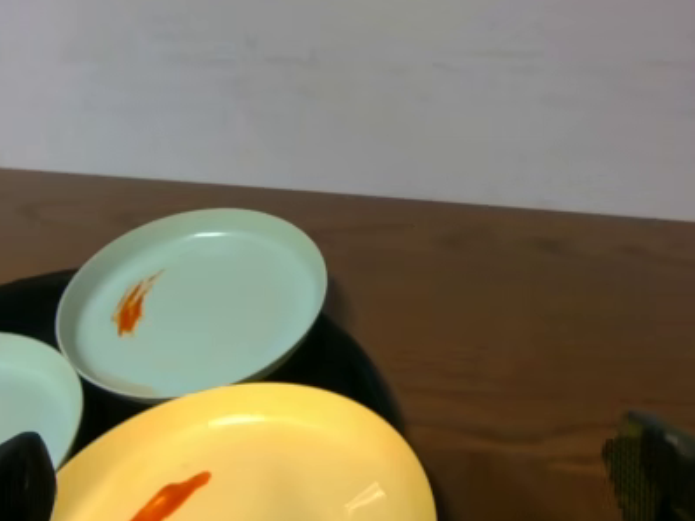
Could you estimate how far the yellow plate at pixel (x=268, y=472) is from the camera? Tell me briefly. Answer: From the viewpoint of this photo, the yellow plate at pixel (x=268, y=472) is 27.9 centimeters away.
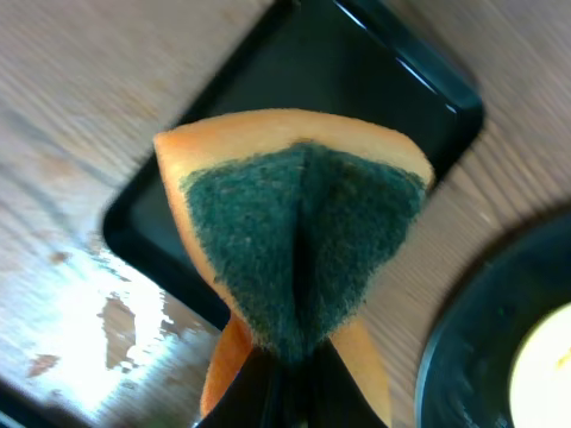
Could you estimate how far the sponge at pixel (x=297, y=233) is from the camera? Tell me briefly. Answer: From the viewpoint of this photo, the sponge at pixel (x=297, y=233) is 7.5 centimeters away.
